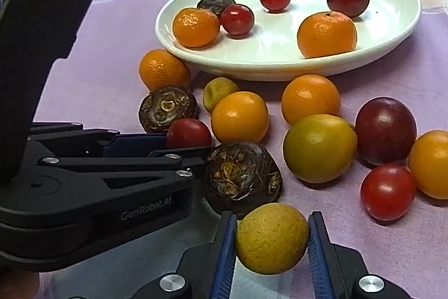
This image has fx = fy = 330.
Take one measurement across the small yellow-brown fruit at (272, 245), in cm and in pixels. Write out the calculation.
True size: about 2.6 cm
Opposite edges: (272, 202), (272, 274)
Size in the image = 274 - 202 = 72 px
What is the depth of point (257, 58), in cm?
26.9
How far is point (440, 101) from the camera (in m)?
0.218
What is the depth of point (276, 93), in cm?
24.2
